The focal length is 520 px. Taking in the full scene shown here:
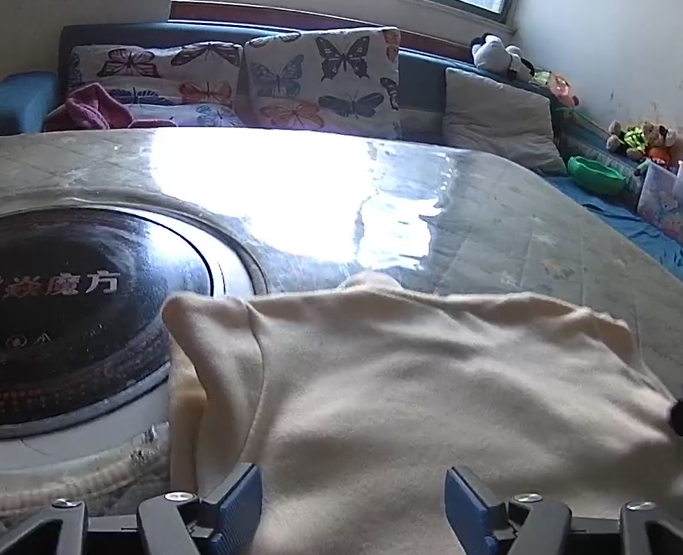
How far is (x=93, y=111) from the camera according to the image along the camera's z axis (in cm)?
133.4

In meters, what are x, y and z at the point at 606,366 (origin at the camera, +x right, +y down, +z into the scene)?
(0.149, 0.046, 0.260)

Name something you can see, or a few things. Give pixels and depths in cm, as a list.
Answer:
- black round induction hob (59,314): 25.7 cm

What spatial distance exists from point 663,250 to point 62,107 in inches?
81.11

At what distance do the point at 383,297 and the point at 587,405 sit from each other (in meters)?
0.12

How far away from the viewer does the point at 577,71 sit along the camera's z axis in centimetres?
252.5

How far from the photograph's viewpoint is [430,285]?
350mm

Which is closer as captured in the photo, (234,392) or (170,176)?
(234,392)

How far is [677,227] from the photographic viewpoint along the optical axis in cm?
176.5

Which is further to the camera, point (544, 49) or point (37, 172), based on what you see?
point (544, 49)

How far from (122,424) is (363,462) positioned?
10.6 cm

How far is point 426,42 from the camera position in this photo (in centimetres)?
250.5

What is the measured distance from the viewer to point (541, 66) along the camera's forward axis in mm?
2777

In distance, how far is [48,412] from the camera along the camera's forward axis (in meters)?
0.20

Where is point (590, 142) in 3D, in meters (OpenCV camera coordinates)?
(1.210, -0.702, 2.282)

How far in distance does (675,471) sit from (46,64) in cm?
212.7

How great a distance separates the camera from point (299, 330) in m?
0.24

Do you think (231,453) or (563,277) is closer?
(231,453)
